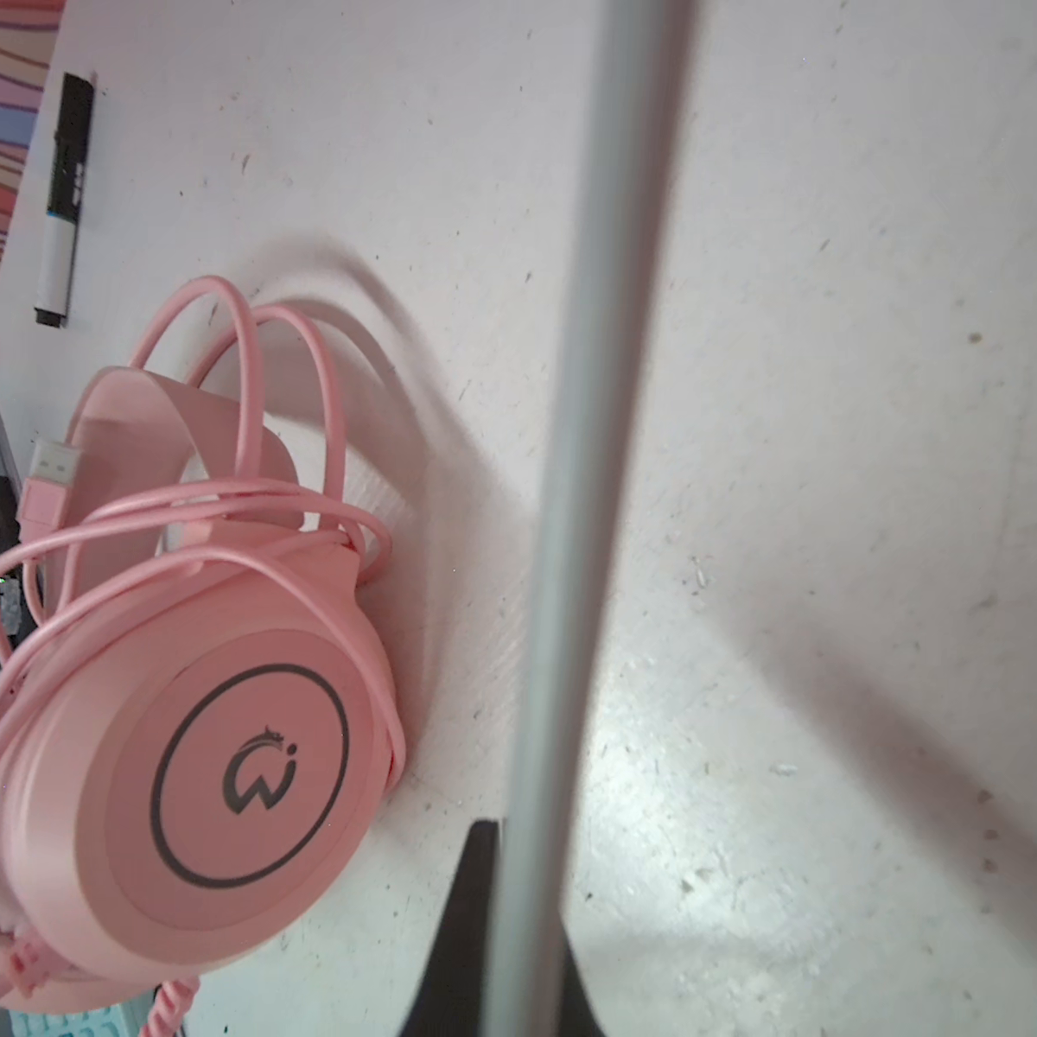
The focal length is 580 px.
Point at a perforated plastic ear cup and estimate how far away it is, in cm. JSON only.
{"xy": [192, 779], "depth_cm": 13.6}
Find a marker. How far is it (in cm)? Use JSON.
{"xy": [77, 88], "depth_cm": 36.6}
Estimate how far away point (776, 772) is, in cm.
12.7
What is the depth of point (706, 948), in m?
0.13
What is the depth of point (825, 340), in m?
0.12
